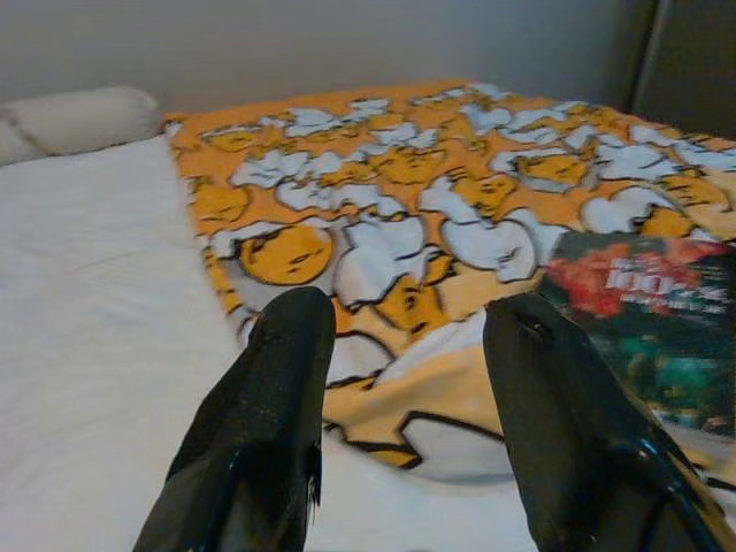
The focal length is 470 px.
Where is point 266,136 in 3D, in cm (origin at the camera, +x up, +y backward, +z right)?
(27.7, -91.8, -20.7)

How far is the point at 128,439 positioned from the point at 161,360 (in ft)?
0.274

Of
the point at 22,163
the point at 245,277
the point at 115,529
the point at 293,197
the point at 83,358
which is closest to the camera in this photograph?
the point at 115,529

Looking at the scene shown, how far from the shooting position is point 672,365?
0.979ft

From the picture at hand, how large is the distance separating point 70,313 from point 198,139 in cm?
52.9

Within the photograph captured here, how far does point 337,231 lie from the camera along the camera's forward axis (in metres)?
0.531

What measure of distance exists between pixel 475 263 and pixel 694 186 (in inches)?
14.58

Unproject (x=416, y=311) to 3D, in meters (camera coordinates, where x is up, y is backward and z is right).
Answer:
(-0.031, -0.422, 0.041)

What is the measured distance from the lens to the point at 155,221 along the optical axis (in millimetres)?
649

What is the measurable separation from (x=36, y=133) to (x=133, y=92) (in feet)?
0.670

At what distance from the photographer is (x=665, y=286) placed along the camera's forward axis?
1.165 ft

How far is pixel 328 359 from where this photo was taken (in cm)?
9.5

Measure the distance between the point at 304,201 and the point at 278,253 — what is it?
0.145m

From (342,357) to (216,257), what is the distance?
23.4cm

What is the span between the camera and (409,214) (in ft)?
1.945

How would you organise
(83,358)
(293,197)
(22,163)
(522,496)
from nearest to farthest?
(522,496)
(83,358)
(293,197)
(22,163)

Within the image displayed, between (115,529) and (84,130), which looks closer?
(115,529)

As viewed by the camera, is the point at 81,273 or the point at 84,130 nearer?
the point at 81,273

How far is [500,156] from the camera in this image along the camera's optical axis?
29.72 inches

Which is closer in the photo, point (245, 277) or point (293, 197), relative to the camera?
point (245, 277)

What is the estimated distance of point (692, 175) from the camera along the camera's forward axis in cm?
65.7

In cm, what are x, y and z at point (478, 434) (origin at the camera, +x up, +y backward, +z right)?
(-9.7, -28.9, 6.7)

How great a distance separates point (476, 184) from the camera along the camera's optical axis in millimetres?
657
